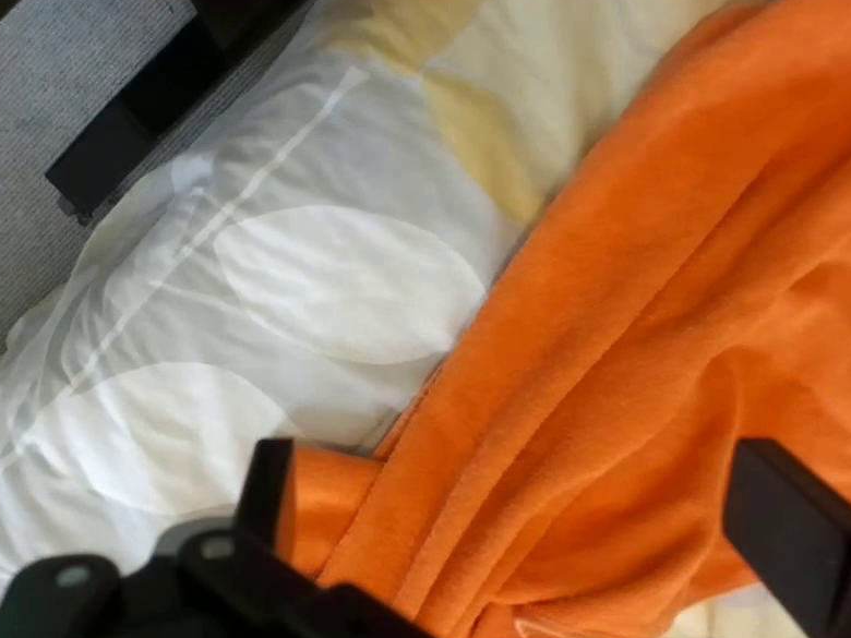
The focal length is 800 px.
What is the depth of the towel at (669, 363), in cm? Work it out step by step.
Actual span ≈ 30.6 cm
Endpoints: (669, 57), (669, 623)
Span in the image = 623 - 57 = 566 px
Depth = focal length · actual span / span in the image = 800 · 30.6 / 566 = 43.3 cm
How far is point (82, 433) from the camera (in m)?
0.474
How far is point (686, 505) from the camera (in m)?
0.434
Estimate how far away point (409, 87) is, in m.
0.444
